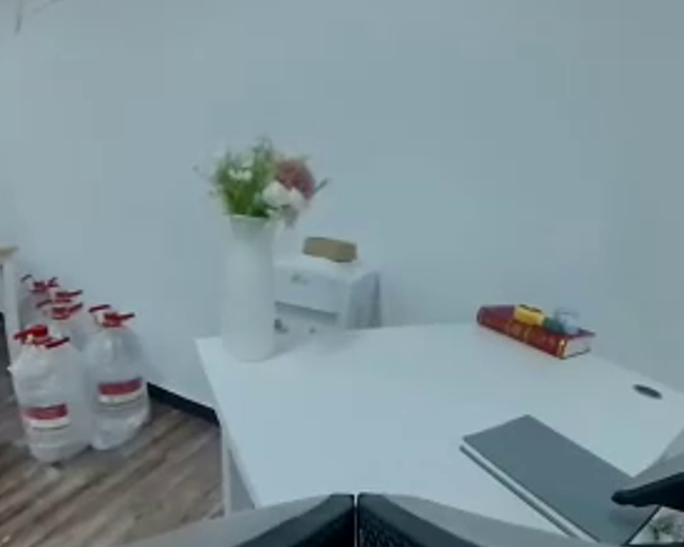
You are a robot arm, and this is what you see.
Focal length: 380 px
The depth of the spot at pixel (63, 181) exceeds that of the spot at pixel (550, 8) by 846 mm.
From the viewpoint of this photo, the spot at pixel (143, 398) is 1547 mm away.
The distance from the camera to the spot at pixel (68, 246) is 1868 mm.
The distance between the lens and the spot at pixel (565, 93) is 1010 mm.
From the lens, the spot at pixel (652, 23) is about 872 mm away.
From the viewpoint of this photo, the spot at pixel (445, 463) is 403 mm away.
